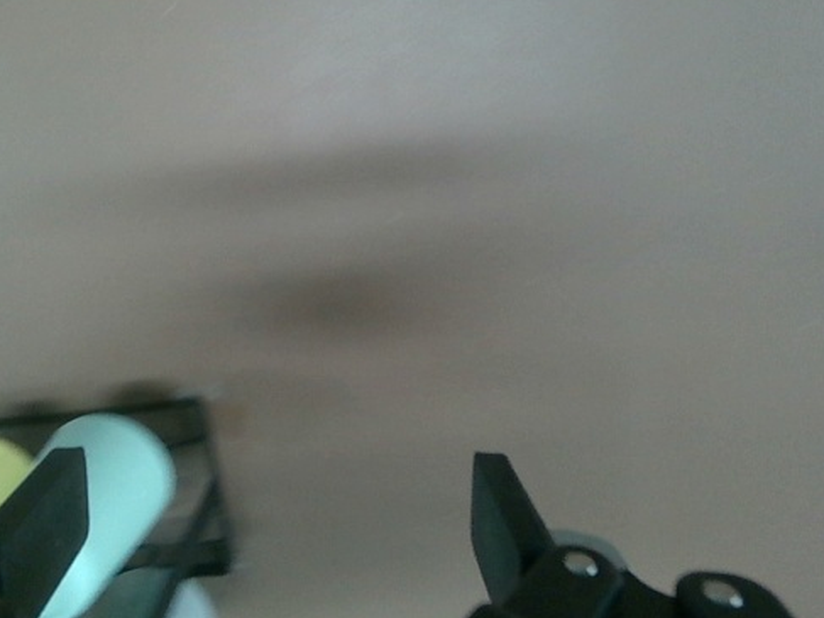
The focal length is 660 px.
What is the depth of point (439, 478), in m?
0.451
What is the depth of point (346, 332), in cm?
43.5
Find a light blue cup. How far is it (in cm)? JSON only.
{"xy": [127, 461], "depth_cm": 35.4}
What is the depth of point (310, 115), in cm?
41.0
